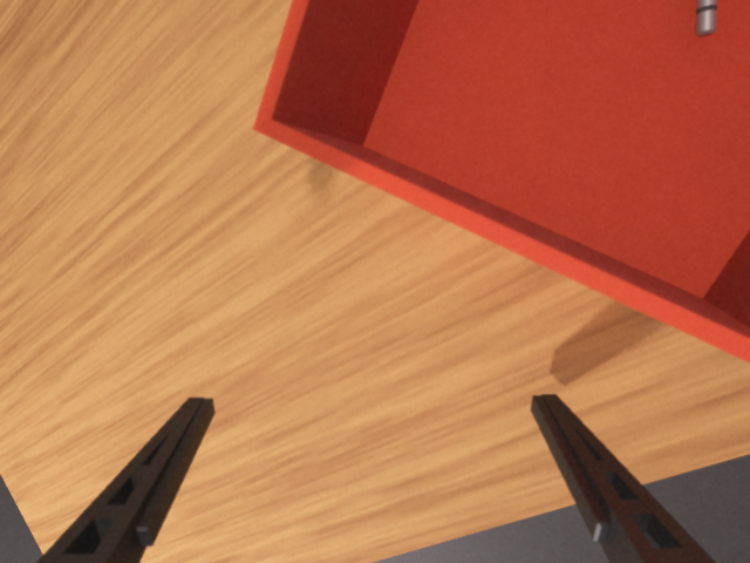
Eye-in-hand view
Up or down in image to aim the jaws at the spot at (390,428) = Down.
Up or down in image to aim the jaws at the spot at (26,27) = Up.
approach-axis distance from the fingertips to the spot at (219,348) = 0.042 meters.
L/R offset from the jaws to the spot at (390,428) = 0.006 meters right.
